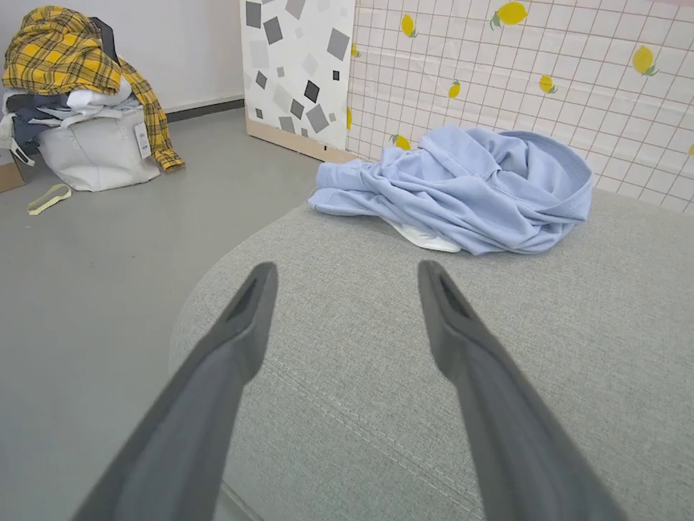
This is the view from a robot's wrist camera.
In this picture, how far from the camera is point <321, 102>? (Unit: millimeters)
~1269 millimeters

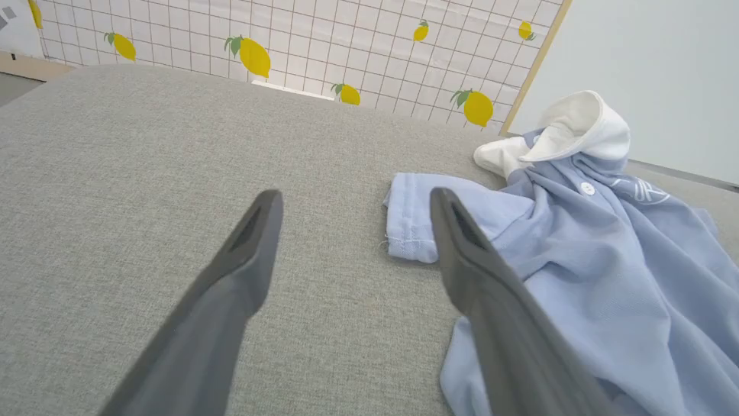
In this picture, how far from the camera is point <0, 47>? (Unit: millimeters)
~852 millimeters

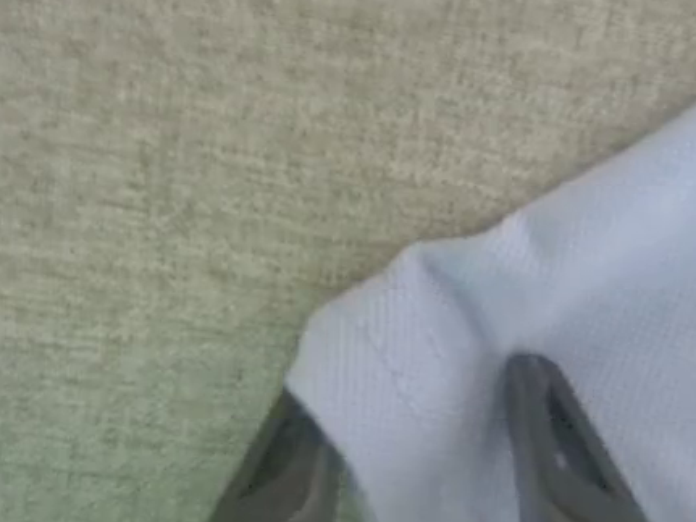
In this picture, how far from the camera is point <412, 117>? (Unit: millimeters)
~94 millimeters

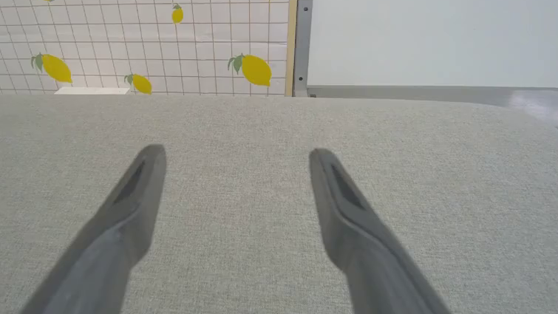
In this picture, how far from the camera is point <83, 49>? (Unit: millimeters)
~934 millimeters

